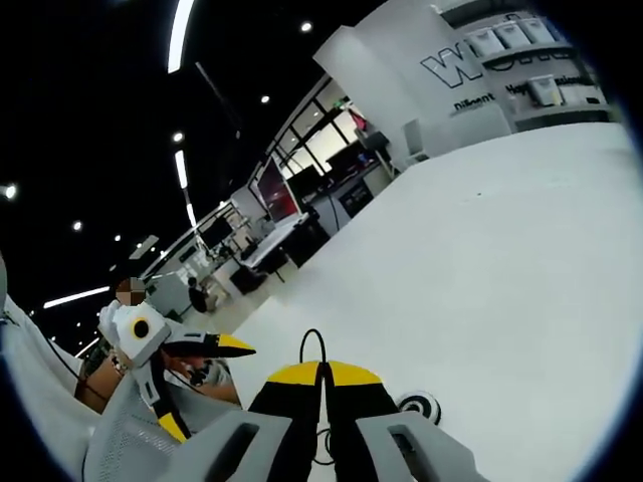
**With point (421, 298) as zero, what's the depth of point (172, 154)?**
~2.10 metres.

**depth from camera for point (171, 133)**
~1.95 metres.

**Tell me how far into the scene point (259, 282) sits, measured from the camera.**
~3.78 metres.

**What depth would a depth sensor at the camera report for point (439, 199)?**
~0.48 metres.

**Compute the depth of point (430, 117) in camera coordinates.**
~1.71 metres.

